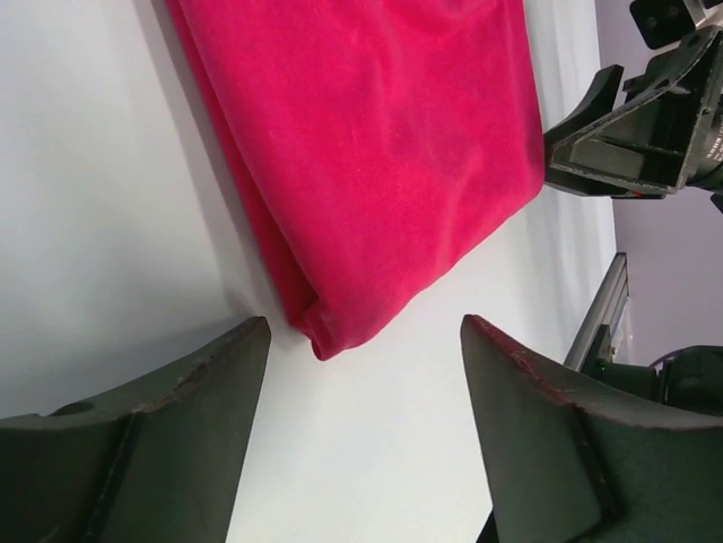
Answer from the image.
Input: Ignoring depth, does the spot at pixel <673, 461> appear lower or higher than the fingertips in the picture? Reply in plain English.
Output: In the picture, the spot at pixel <673, 461> appears lower than the fingertips.
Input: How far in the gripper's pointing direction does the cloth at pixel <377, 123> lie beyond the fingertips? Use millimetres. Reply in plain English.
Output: In the pointing direction, the distance still to close between the jaws and the cloth at pixel <377, 123> is 66 mm.
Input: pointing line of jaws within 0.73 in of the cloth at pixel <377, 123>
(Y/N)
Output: N
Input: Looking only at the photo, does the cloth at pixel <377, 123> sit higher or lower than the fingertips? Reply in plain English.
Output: In the photo, the cloth at pixel <377, 123> appears higher than the fingertips.
